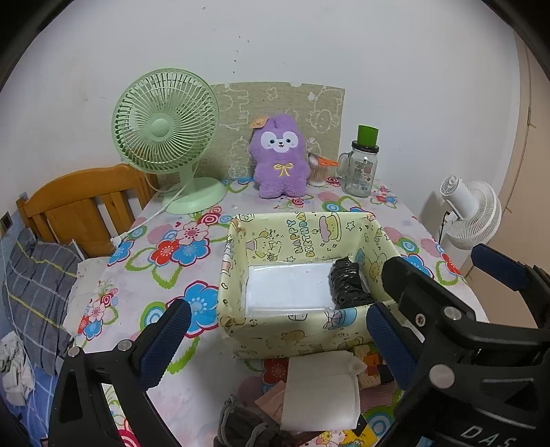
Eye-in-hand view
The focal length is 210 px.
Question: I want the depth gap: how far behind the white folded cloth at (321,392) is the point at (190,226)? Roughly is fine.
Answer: From the viewpoint, the point at (190,226) is farther than the white folded cloth at (321,392) by approximately 26 cm.

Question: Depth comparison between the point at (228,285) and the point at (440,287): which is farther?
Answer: Of the point at (228,285) and the point at (440,287), the one sitting further away is the point at (228,285).

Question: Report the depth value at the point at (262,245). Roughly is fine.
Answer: The photo places the point at (262,245) at a depth of 29 cm.

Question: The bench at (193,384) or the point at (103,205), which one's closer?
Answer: Between the point at (103,205) and the bench at (193,384), the one more in the foreground is the bench at (193,384).

